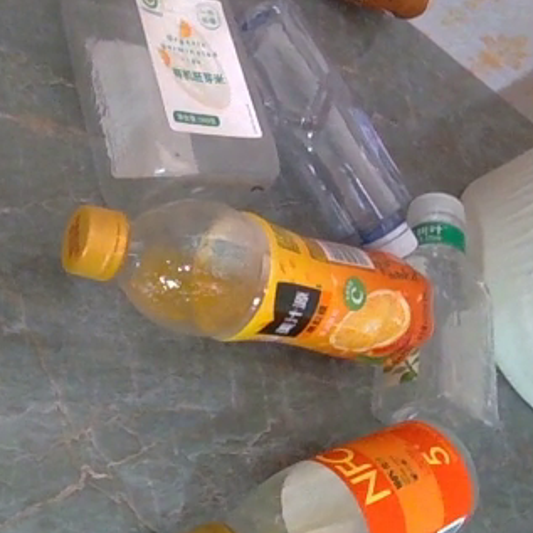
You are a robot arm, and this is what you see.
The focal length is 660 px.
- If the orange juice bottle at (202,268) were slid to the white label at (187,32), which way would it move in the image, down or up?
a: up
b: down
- a
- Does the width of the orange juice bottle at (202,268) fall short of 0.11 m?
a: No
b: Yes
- b
